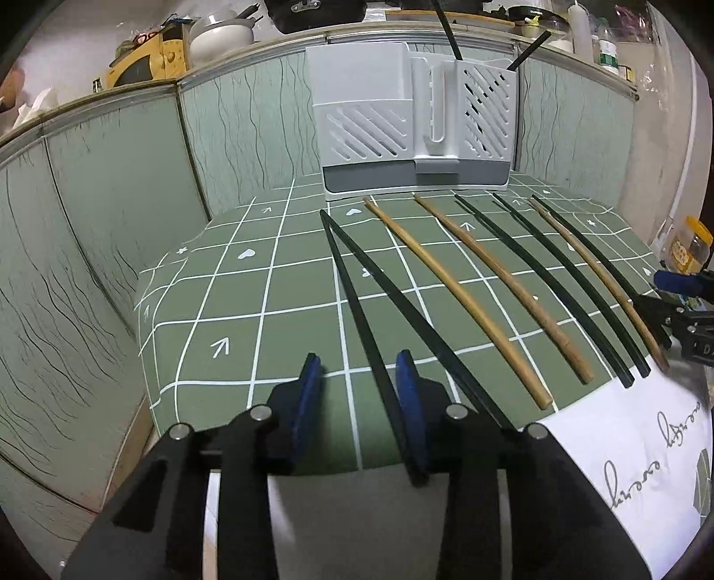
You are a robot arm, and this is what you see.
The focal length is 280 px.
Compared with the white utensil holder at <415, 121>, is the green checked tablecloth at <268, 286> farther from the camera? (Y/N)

N

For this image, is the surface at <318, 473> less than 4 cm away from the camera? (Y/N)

N

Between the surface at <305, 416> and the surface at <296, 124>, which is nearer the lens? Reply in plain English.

In the depth comparison of the surface at <296, 124> and the surface at <305, 416>, the closer one is the surface at <305, 416>.

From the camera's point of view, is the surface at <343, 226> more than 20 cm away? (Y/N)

Y

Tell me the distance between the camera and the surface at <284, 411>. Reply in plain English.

The camera sees the surface at <284, 411> at a depth of 8.2 cm.

